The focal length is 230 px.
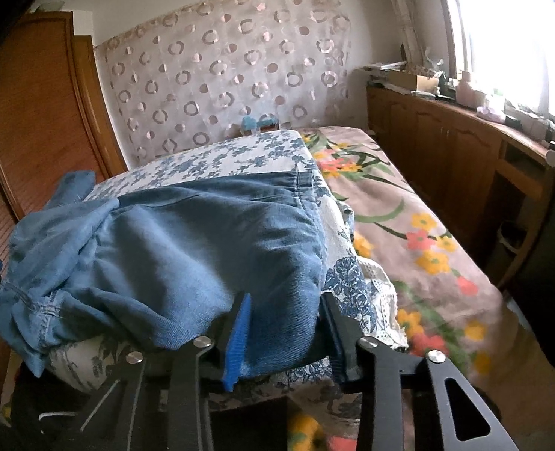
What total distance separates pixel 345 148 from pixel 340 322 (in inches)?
43.83

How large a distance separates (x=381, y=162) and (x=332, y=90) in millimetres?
1330

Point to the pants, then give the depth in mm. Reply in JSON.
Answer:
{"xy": [196, 248], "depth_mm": 186}

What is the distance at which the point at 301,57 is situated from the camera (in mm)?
1642

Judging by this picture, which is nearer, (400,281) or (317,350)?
(317,350)

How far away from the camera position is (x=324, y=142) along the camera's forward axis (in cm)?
118.9

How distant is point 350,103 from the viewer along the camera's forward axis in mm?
1901

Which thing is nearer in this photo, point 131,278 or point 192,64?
point 131,278

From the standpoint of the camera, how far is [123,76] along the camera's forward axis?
1512mm

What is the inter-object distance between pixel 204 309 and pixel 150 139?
2382 millimetres

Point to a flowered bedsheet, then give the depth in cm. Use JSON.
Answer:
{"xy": [418, 240], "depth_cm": 54.3}

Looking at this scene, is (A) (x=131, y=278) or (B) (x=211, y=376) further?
(A) (x=131, y=278)

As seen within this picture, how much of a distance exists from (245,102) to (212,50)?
0.599 meters

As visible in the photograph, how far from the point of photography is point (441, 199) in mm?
1153

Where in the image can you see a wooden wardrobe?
[39, 109]

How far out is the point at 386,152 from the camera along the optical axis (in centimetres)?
174.9

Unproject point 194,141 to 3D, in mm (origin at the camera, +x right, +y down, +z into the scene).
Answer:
(-797, -818, 2042)

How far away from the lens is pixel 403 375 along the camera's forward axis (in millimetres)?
56

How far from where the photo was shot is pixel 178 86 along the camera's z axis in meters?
1.699

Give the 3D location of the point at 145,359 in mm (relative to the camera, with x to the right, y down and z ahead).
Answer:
(-47, 46, 62)
